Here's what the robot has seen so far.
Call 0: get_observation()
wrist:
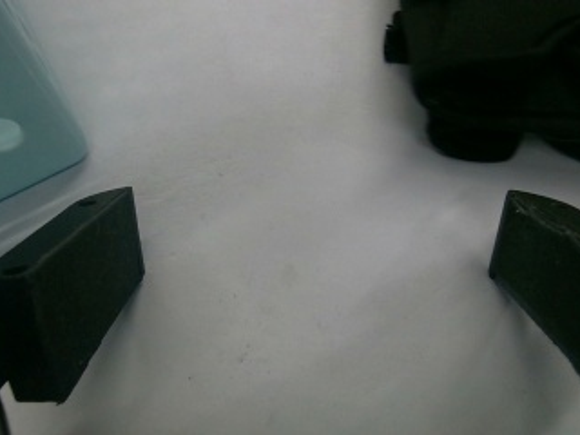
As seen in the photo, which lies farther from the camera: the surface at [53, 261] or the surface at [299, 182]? The surface at [299, 182].
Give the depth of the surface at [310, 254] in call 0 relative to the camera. 0.104 metres.
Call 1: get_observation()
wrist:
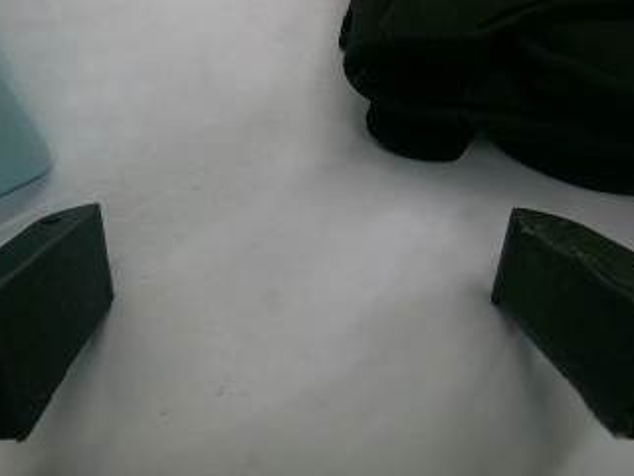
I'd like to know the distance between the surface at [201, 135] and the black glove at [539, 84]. 0.085 metres.
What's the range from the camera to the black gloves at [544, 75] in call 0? 0.102 metres.
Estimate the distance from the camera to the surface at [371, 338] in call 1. 0.099 metres.
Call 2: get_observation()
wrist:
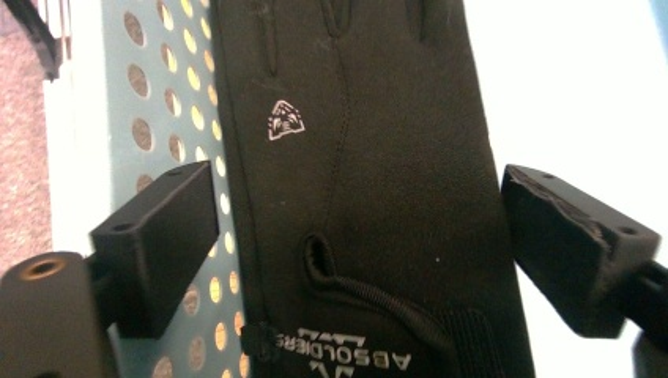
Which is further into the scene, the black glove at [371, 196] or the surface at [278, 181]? The surface at [278, 181].
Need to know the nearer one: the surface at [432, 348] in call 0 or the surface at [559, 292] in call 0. The surface at [559, 292] in call 0.
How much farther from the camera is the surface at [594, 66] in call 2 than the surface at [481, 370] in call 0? 0.056 metres.
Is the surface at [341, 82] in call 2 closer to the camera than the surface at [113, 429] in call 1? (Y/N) N.
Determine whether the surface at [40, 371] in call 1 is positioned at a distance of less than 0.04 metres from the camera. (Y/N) N.
